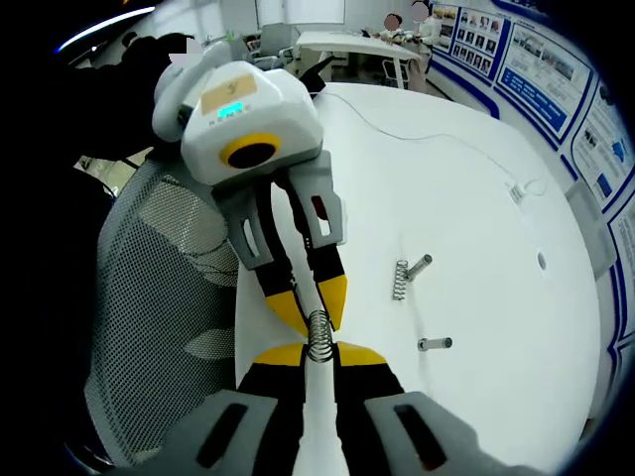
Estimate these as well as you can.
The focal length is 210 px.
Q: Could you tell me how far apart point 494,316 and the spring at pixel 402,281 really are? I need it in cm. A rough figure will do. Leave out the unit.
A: 17
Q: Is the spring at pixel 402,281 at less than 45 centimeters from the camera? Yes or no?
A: Yes
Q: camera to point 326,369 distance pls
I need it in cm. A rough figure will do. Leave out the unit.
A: 21
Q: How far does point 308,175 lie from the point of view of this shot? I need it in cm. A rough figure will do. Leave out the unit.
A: 13
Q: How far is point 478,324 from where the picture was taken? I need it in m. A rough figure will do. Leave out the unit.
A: 0.22
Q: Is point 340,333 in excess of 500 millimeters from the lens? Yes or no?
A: No
